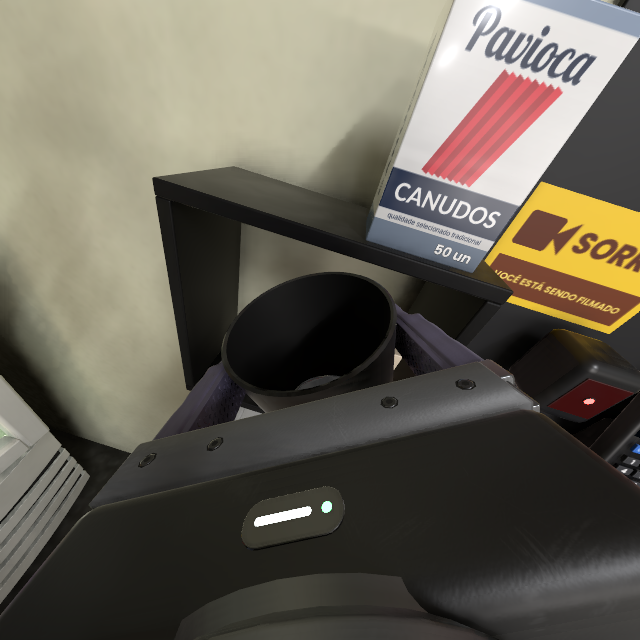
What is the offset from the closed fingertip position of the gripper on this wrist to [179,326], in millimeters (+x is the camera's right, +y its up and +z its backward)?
(-176, 3, -121)

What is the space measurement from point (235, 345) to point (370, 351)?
106mm

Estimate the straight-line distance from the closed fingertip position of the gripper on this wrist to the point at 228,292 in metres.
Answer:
0.267

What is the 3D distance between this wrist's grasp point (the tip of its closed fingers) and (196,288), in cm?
19.6

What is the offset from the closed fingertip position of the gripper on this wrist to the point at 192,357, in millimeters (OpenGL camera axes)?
(-181, -42, -161)

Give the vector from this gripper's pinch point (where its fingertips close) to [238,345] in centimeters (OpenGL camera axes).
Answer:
(-5.0, -0.5, 2.9)

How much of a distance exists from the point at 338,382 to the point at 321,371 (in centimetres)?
13.6

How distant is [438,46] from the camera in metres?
0.140

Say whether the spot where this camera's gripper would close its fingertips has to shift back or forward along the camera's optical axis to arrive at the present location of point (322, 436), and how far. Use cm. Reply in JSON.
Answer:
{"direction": "back", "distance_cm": 12.5}

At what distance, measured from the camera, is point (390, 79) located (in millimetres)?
250

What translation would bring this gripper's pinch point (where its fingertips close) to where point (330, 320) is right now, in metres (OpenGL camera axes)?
(0.012, 0.011, -0.017)

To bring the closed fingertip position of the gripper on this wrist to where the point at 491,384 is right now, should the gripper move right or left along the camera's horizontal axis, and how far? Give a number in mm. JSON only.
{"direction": "right", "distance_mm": 47}

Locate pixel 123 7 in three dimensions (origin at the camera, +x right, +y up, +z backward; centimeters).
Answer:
(-20.9, 33.2, -25.5)

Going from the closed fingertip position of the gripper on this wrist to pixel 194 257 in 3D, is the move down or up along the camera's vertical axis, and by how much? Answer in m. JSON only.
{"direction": "up", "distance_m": 0.083}

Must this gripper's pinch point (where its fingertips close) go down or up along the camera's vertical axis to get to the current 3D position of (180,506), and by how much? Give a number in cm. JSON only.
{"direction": "down", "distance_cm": 2.9}

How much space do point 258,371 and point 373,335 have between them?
8.9cm

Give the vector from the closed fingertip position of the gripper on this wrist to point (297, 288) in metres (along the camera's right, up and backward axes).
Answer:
(-0.014, 0.036, 0.000)

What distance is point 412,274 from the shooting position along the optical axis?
211 millimetres

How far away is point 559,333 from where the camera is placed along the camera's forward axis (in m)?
0.320

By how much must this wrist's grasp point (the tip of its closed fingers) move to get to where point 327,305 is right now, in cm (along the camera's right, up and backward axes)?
(0.9, 2.3, -0.8)
